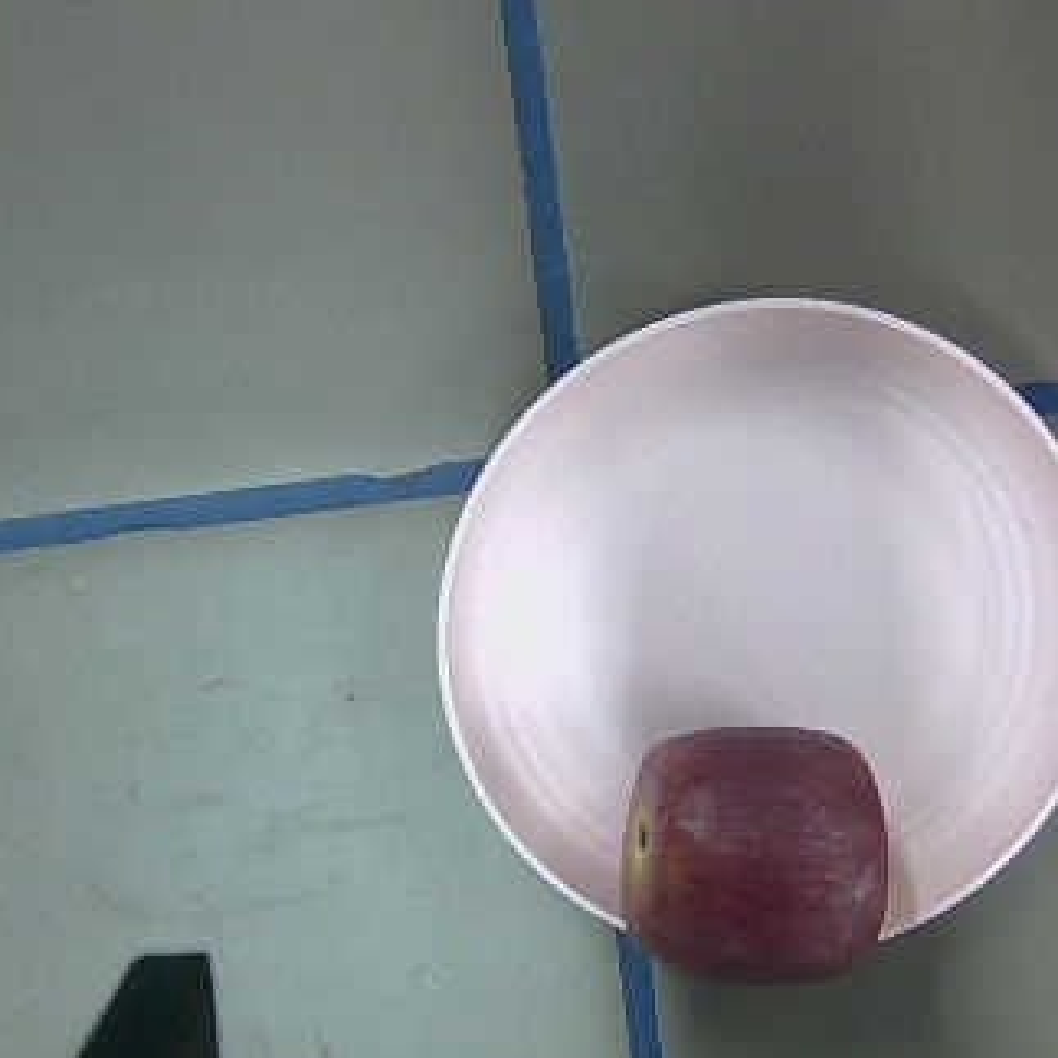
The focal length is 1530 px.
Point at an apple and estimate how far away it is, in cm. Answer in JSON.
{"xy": [761, 850], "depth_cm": 40.4}
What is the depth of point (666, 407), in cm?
45.0
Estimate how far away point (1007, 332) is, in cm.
45.5
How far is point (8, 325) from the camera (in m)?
0.452
